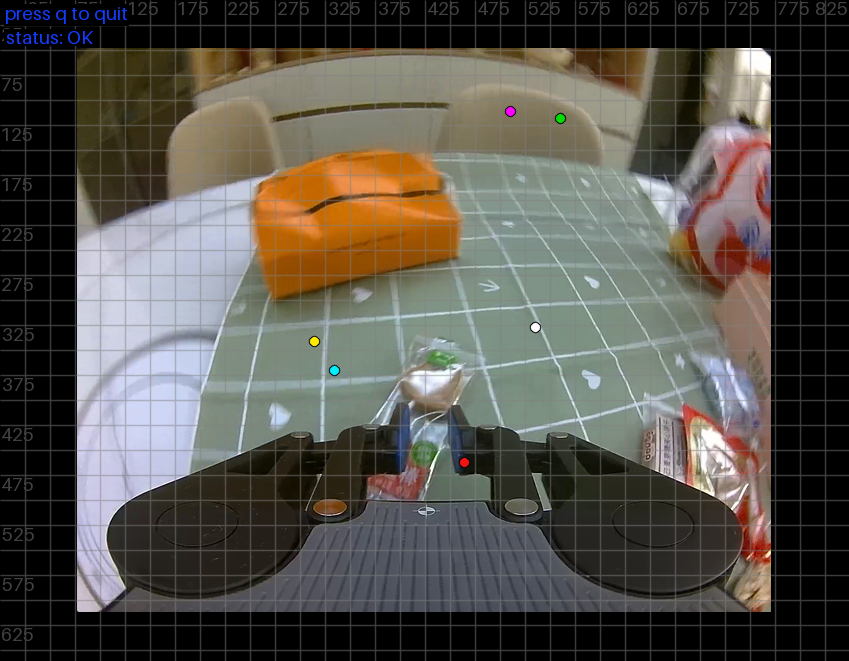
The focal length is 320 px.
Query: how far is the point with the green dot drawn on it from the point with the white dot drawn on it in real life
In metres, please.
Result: 0.644 m
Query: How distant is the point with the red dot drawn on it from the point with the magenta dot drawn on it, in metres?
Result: 0.745 m
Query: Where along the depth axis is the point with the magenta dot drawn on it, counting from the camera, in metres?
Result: 0.581 m
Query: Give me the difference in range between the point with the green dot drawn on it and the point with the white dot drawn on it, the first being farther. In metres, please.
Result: 0.350 m
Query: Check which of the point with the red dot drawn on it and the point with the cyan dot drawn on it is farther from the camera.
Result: the point with the cyan dot drawn on it
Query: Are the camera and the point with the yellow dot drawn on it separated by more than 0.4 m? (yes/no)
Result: no
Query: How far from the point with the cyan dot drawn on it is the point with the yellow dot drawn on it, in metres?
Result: 0.029 m
